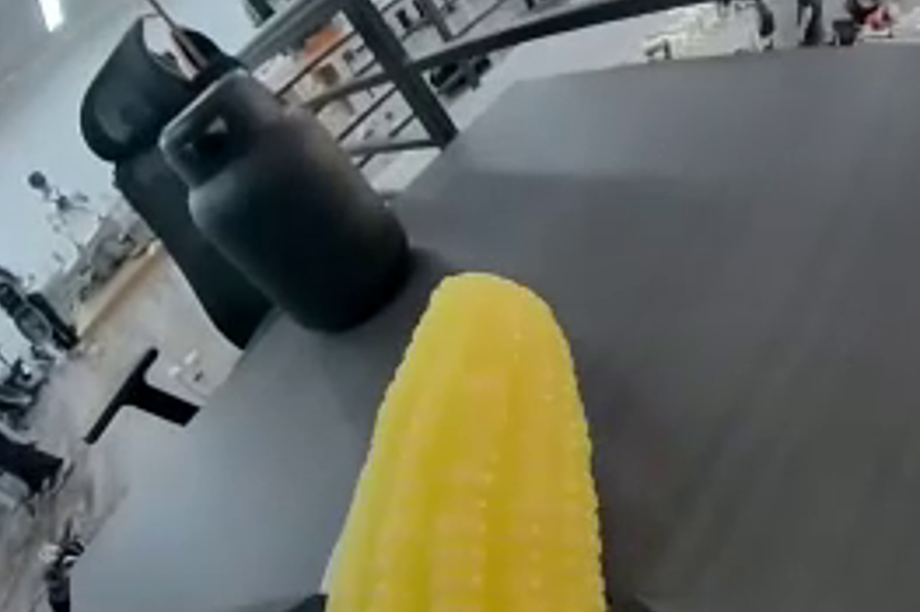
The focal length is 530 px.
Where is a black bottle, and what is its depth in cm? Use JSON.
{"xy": [281, 197], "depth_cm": 30.8}
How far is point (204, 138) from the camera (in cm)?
29.9
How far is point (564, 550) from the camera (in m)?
0.087
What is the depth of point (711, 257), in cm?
23.0
